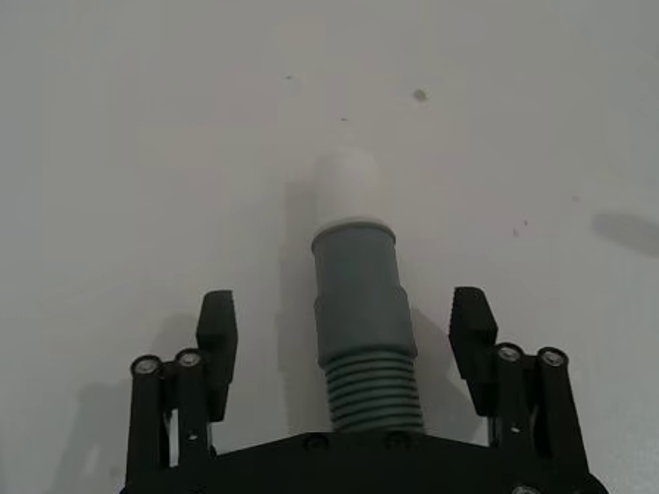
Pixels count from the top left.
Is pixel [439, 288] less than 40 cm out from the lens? yes
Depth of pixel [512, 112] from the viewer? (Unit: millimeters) 214 mm
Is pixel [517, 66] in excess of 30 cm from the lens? no
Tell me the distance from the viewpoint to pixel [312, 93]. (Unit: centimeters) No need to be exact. 22 cm
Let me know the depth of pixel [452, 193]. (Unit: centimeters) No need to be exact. 20 cm
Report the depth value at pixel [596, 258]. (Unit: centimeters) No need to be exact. 19 cm
